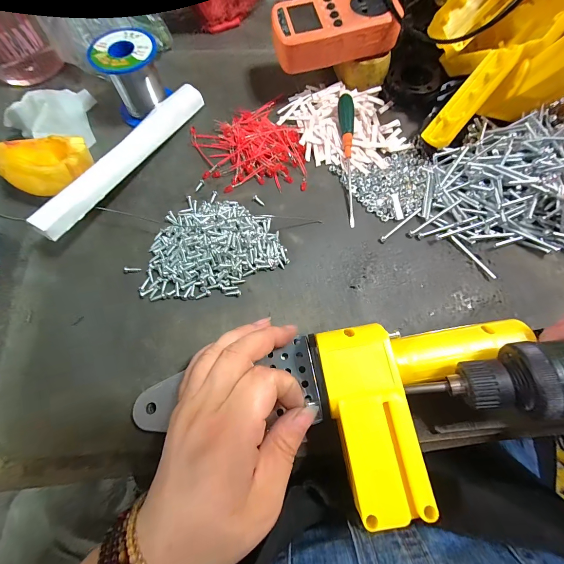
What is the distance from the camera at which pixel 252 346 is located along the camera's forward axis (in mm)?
180

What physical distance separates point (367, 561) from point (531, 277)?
263 millimetres

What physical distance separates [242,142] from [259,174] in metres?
0.041

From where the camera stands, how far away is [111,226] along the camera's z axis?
278mm

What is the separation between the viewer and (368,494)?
162mm

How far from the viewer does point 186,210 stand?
0.280 metres

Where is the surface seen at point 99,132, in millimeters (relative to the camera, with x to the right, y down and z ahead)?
(-205, -168, 319)

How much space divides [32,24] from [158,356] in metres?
0.400

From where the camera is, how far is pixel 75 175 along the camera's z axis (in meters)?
0.259

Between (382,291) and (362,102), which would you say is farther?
(362,102)

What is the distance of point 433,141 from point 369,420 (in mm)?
269

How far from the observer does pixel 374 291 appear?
255 millimetres

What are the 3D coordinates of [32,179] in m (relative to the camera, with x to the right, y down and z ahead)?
(-0.229, -0.094, 0.261)

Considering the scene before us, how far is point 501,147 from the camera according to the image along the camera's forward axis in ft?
0.892

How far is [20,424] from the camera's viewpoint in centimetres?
21.5

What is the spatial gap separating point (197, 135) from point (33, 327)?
0.805 ft

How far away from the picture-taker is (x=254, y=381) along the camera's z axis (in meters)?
0.165

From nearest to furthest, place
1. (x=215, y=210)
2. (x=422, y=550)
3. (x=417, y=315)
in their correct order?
(x=422, y=550)
(x=417, y=315)
(x=215, y=210)

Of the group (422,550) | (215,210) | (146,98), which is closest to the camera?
(422,550)

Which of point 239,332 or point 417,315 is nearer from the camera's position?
point 239,332

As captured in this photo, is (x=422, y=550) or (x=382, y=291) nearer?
(x=422, y=550)

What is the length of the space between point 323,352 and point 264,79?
350 mm

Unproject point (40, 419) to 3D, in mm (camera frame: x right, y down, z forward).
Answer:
(-185, 105, 218)
